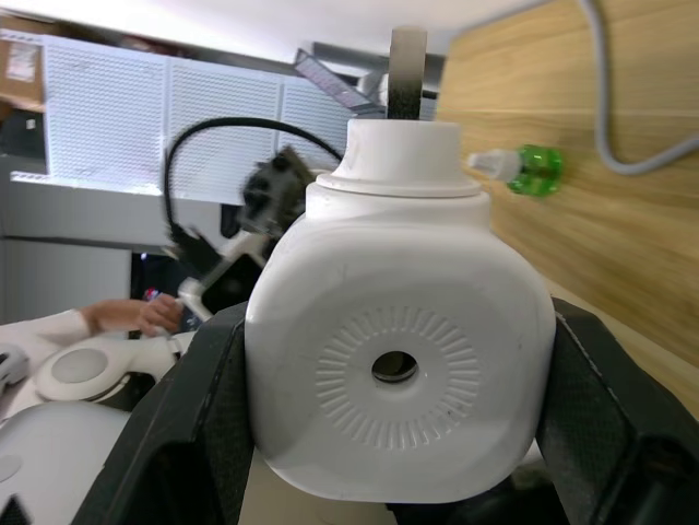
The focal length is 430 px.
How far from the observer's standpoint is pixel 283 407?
0.079 m

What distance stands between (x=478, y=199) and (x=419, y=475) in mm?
55

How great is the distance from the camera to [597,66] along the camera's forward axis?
0.350m

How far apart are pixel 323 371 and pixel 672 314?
29.6cm

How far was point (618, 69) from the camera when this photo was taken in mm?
337

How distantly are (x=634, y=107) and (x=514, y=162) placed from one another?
9.5cm

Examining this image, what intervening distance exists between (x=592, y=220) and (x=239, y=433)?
1.201 ft

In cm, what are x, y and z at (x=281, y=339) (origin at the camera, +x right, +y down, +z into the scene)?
(-1.2, 1.3, 7.4)

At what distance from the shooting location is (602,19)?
358 mm

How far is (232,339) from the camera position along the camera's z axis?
77 millimetres

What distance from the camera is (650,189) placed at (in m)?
0.303

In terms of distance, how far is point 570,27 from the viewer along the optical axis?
0.399 m

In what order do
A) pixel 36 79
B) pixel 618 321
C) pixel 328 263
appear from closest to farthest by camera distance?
1. pixel 328 263
2. pixel 618 321
3. pixel 36 79

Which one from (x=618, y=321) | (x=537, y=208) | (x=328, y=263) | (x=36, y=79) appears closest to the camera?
(x=328, y=263)

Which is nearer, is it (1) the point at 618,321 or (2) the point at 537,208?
(1) the point at 618,321

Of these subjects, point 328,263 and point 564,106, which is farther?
point 564,106

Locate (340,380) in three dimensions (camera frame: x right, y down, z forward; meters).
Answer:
(-0.002, 0.022, 0.079)

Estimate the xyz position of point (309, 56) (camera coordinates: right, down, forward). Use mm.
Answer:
(-92, -469, 960)

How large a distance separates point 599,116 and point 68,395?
45.6 centimetres

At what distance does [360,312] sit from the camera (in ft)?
0.242

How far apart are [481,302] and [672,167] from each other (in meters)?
0.300

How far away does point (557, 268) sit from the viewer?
15.34 inches

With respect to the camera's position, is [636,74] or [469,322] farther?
[636,74]
